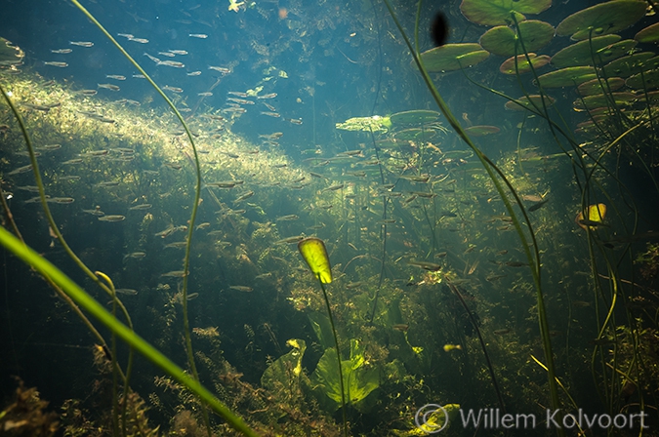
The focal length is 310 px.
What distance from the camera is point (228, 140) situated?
1481 cm

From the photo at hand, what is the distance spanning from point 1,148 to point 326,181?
8.94 m

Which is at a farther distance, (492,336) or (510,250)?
(510,250)

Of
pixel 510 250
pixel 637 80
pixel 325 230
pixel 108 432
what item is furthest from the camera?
pixel 325 230

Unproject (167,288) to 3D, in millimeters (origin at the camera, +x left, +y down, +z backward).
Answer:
(3214, 1384, -6152)

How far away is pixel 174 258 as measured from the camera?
6887 mm

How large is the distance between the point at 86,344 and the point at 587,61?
928 centimetres

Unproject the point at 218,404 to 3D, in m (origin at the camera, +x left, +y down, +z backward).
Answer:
(0.29, 0.48, -0.80)

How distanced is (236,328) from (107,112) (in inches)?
417

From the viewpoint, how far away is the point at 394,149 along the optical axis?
34.4 feet

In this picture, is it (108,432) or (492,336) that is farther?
(492,336)

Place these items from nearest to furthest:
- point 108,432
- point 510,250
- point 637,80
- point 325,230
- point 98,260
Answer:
point 108,432, point 637,80, point 98,260, point 510,250, point 325,230

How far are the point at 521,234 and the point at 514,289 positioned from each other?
6.00 meters

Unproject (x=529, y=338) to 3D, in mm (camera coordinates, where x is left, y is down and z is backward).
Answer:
(-3675, 2214, -5695)

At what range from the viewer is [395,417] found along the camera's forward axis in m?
4.68

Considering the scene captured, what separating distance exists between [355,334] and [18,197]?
7.33 metres

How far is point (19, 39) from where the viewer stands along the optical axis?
788 inches

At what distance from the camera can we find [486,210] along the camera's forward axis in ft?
31.7

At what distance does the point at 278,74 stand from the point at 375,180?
15.1 metres

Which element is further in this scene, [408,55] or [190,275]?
[408,55]

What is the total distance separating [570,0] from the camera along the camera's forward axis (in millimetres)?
7266

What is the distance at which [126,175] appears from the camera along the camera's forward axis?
8.00 meters

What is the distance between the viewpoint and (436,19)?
9.05 meters
